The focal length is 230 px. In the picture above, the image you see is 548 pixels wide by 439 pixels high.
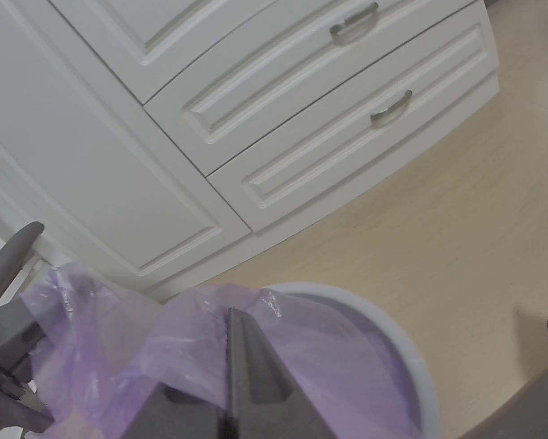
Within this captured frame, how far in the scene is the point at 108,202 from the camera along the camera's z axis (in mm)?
427

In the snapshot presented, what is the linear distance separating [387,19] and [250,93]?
30.0 cm

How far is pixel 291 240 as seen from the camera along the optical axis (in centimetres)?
59.0

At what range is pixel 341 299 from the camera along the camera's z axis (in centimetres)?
17.4

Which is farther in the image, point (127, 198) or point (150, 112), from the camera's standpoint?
point (127, 198)

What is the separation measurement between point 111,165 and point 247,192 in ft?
0.959

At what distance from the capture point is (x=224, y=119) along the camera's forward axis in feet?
1.256

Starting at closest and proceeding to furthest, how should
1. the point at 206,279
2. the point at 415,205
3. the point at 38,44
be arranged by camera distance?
1. the point at 38,44
2. the point at 415,205
3. the point at 206,279

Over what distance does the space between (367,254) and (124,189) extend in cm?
51.7

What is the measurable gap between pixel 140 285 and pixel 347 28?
0.800m

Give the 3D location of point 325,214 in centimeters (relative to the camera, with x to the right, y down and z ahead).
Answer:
(12.6, -1.2, 57.3)

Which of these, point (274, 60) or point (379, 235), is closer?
point (274, 60)

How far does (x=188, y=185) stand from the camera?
1.460 ft

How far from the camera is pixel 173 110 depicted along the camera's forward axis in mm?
350

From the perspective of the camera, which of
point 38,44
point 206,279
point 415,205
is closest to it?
point 38,44

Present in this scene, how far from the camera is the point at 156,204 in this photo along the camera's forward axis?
0.456 metres

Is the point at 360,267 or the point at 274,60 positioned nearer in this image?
the point at 274,60

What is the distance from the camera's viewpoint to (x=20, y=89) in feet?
0.753

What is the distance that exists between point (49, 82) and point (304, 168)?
0.536 m

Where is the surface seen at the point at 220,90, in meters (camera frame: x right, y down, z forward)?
(-0.085, -0.218, 0.349)

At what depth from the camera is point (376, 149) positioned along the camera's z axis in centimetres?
48.0

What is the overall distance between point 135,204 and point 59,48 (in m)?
0.352

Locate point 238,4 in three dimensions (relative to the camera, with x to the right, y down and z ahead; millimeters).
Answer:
(-39, -335, 271)
